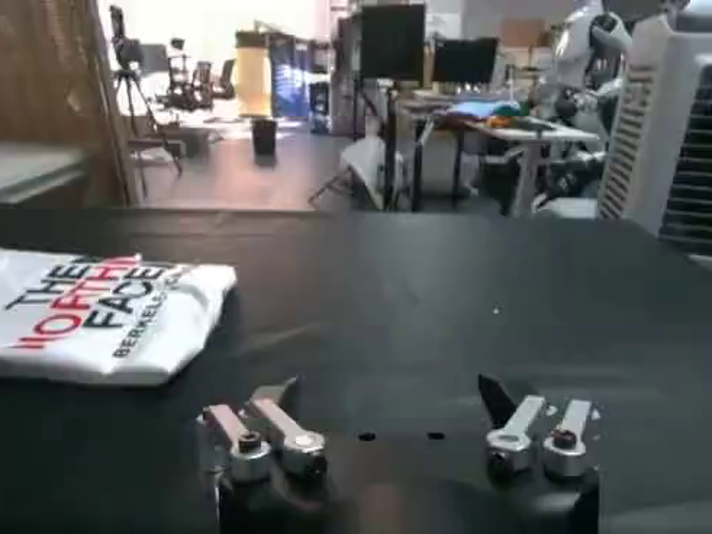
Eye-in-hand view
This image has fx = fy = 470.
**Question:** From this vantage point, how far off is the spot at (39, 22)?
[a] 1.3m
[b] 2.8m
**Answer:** a

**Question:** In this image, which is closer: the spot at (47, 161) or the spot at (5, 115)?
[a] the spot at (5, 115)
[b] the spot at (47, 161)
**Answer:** b

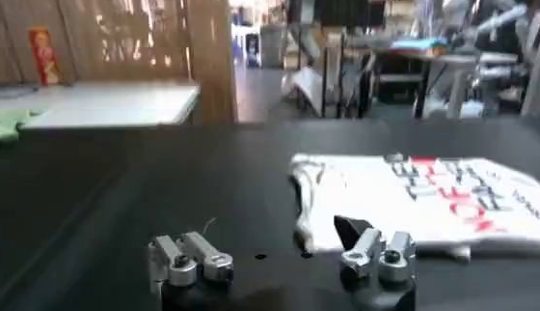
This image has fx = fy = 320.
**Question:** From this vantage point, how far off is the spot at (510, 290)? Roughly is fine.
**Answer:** 0.3m.

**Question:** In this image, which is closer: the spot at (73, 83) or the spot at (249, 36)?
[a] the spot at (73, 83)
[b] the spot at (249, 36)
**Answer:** a

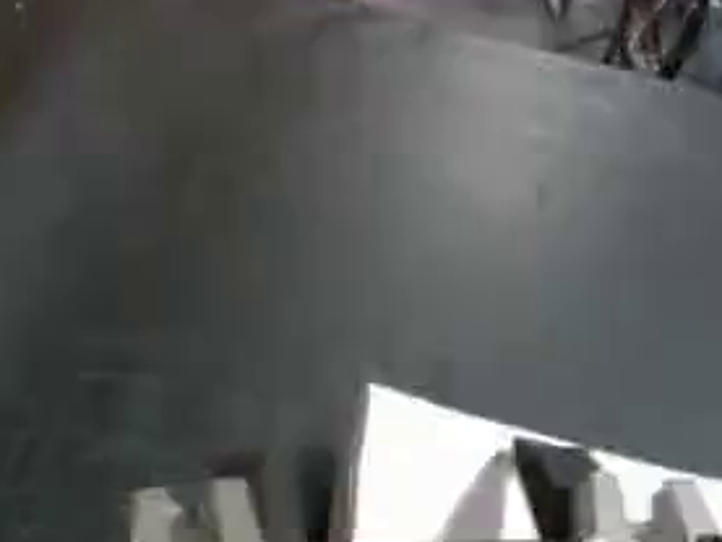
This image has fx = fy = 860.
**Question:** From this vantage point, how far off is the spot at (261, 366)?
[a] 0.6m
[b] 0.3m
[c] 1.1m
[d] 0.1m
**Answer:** b

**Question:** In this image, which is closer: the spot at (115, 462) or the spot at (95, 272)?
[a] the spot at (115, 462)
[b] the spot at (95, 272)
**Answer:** a

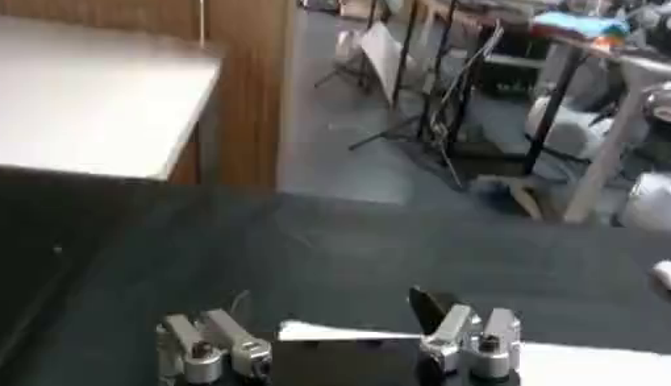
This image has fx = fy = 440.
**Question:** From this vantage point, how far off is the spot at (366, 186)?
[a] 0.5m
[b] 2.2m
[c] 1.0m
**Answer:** b

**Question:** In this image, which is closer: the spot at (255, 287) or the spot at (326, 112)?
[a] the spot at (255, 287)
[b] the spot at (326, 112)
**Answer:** a

